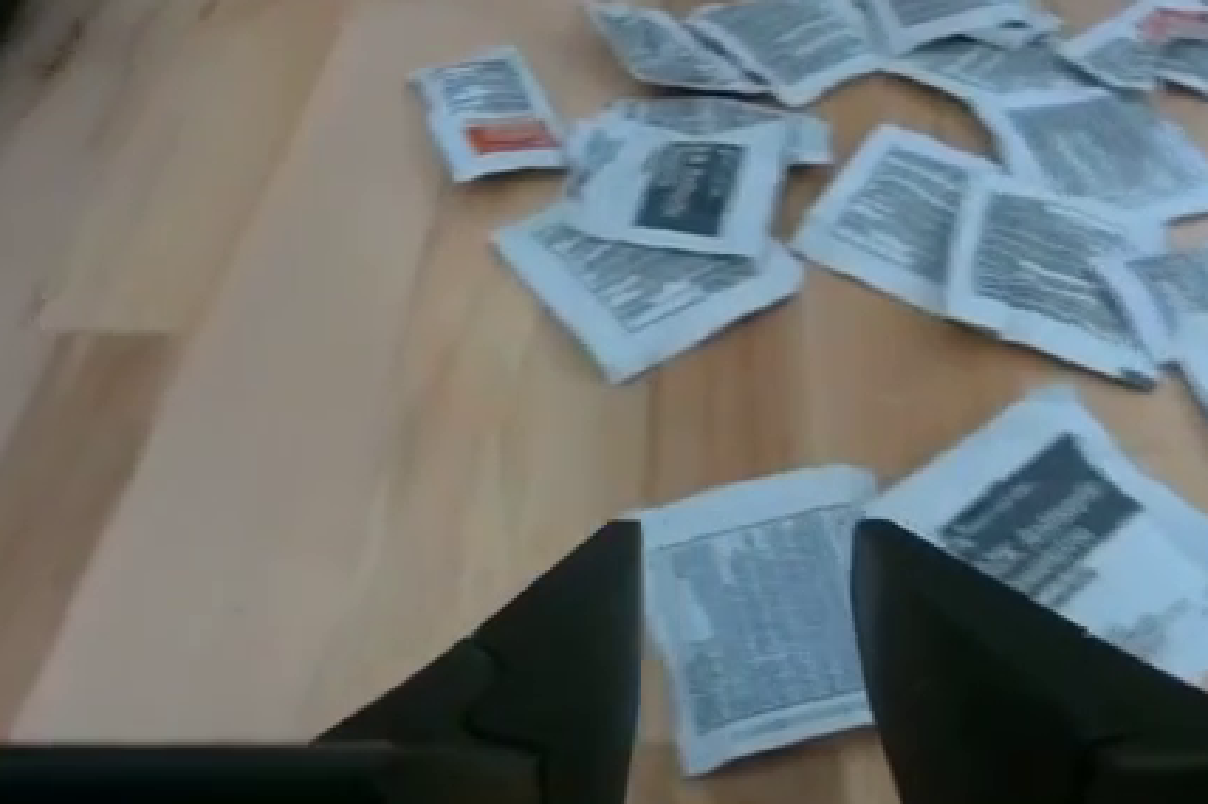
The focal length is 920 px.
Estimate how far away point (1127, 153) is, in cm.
22.8
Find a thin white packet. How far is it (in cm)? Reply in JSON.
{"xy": [489, 117], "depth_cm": 24.3}
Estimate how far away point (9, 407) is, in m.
0.182
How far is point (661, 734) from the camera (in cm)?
14.3
